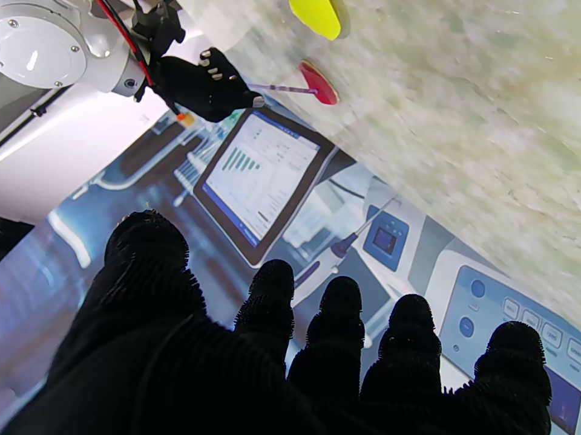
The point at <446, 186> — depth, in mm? About 441 millimetres
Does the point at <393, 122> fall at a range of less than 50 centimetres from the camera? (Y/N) Y
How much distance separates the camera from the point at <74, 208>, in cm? About 120.6 centimetres
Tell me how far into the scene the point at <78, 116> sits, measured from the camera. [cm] About 141.6 centimetres
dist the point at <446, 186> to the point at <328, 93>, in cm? About 22.1 centimetres
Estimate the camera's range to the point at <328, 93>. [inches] About 19.6 inches
